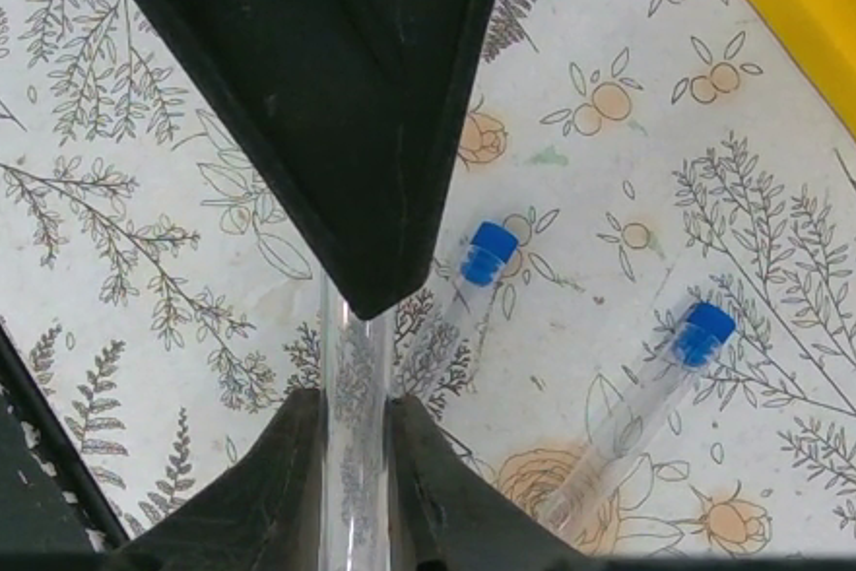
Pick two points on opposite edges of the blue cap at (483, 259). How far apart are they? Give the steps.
Real size ≈ 1.9 cm
Opposite edges: (469, 280), (504, 228)
Apparent size = √((504 - 469)² + (280 - 228)²) = 63 px
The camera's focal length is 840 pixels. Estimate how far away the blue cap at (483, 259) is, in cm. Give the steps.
Depth = focal length · real size / apparent size = 840 · 1.9 / 63 = 25.3 cm
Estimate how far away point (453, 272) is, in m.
0.257
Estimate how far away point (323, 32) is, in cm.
11.2
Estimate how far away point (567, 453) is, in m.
0.251
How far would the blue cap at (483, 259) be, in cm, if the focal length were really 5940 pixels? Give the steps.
Depth = focal length · real size / apparent size = 5940 · 1.9 / 63 = 179.1 cm
